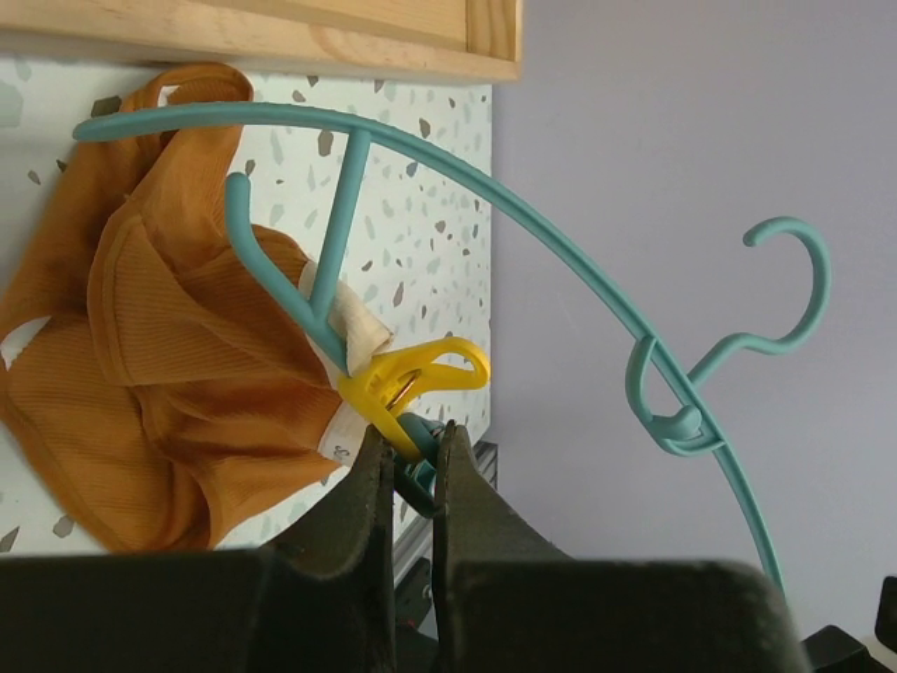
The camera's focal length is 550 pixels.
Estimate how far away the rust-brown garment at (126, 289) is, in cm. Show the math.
True size ≈ 19.0 cm
Edge pixels: (75, 151), (219, 540)
Apparent size = √((219 - 75)² + (540 - 151)²) = 415 px
Depth = focal length · true size / apparent size = 550 · 19.0 / 415 = 25.2 cm
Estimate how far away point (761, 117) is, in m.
0.480
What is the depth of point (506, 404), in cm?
70.2
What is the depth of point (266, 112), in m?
0.148
